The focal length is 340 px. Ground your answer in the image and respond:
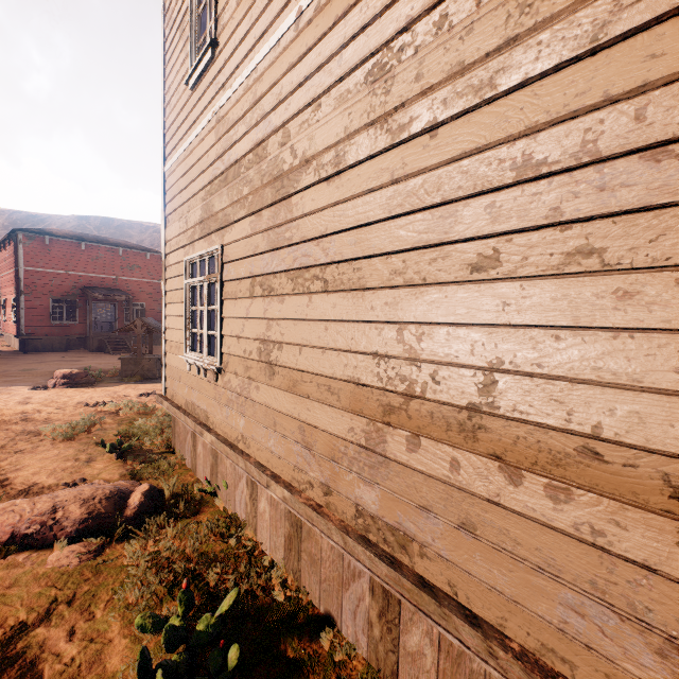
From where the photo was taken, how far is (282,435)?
122 inches

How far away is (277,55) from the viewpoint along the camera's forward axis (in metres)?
3.05

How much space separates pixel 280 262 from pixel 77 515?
3.54 meters

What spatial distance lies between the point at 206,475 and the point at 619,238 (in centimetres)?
531

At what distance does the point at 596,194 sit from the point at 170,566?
439 centimetres

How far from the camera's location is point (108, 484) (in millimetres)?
4547

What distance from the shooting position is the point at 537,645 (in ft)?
4.93

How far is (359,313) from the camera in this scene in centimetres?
231

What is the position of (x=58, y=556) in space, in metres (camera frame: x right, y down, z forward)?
(-2.77, 2.14, 3.35)

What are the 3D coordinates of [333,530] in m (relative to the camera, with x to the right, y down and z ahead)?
(-0.04, 1.36, 2.41)

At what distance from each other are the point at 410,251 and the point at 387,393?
2.87 ft

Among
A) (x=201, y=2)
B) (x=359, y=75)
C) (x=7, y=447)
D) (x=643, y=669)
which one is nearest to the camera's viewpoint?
(x=643, y=669)

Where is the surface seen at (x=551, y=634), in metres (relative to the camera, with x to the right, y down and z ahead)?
(0.91, 1.28, 1.47)

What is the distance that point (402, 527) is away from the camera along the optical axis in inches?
81.0

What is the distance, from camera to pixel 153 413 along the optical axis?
8.67 meters

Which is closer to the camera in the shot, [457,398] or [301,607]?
[457,398]

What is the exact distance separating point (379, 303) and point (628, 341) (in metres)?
1.25

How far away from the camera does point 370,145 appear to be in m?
2.21

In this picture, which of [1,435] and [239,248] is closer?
[239,248]

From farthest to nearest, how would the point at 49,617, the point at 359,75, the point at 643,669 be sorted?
1. the point at 49,617
2. the point at 359,75
3. the point at 643,669

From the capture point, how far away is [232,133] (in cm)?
381

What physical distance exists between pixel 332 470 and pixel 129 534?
2.58 m

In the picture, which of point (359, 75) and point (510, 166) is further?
point (359, 75)
